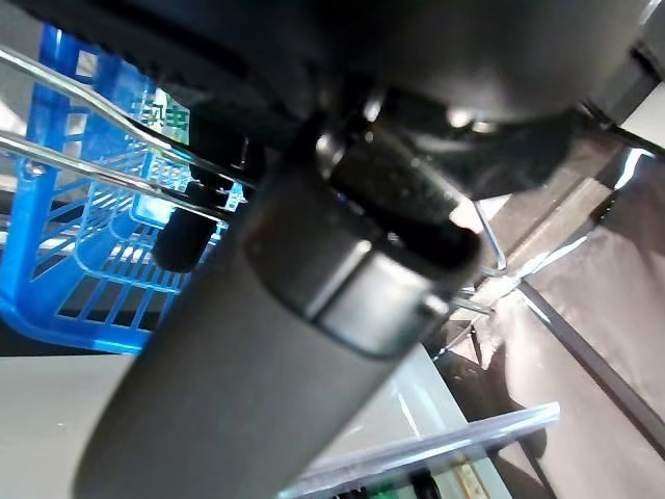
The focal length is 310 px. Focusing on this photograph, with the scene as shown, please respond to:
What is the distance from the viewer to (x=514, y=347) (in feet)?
3.635

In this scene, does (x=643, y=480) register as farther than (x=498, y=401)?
No

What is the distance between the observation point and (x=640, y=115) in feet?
2.307

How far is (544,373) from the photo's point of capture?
1.028 m

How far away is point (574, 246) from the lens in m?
1.014

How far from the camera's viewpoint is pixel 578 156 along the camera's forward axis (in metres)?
0.862

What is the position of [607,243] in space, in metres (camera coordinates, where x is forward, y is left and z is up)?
(0.949, -0.833, 0.053)

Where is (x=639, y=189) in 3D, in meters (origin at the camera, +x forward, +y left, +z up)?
(0.872, -0.864, 0.203)

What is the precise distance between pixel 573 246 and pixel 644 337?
32.2 centimetres

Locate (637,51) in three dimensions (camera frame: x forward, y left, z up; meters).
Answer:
(0.577, -0.579, 0.403)

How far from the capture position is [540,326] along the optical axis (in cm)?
105.8

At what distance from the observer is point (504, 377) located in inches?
44.25

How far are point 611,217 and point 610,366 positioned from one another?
0.445 m

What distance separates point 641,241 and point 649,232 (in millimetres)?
31

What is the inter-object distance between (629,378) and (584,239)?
42.6 centimetres

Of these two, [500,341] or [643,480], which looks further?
[500,341]

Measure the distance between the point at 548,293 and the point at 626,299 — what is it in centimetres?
19.7

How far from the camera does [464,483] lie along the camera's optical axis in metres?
0.764

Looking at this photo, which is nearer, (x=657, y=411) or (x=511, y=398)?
(x=657, y=411)

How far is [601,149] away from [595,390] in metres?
0.695

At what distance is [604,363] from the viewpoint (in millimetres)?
894
